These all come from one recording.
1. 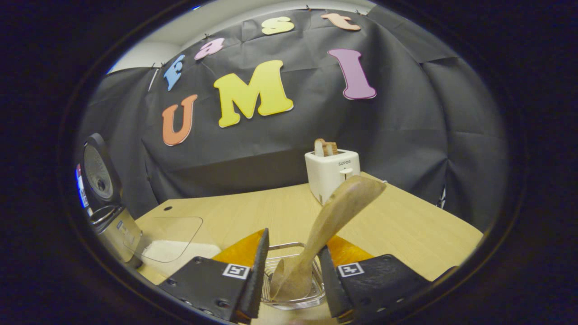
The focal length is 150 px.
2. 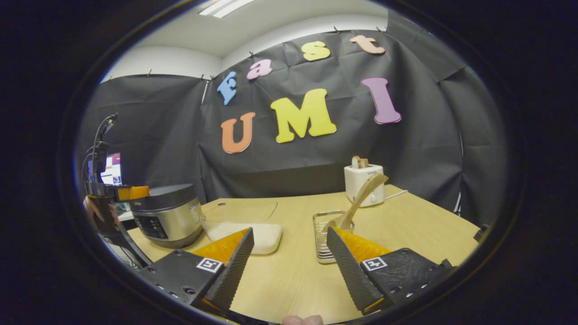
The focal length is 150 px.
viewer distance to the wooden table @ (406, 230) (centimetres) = 28.0
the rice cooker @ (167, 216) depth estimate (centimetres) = 27.4
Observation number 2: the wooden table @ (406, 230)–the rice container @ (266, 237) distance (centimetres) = 38.1
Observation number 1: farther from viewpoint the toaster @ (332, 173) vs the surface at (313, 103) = surface at (313, 103)
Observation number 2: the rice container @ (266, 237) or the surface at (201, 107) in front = rice container @ (266, 237)
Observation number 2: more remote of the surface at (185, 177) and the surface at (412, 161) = surface at (185, 177)
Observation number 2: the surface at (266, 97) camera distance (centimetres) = 89.4
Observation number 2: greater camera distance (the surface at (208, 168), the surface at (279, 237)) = surface at (208, 168)
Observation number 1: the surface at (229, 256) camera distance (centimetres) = 8.9
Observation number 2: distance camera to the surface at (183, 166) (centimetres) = 107.3
